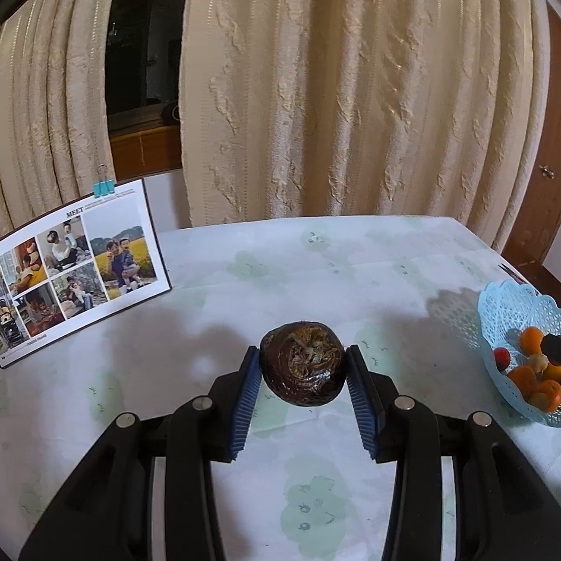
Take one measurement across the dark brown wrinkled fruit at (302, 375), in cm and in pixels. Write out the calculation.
True size ≈ 3.9 cm
Opposite edges: (300, 321), (304, 406)
Apparent size = sqrt((304 - 300)^2 + (406 - 321)^2) = 85 px
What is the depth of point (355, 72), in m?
0.40
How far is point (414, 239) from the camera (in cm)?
44.1
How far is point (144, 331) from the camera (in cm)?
24.9
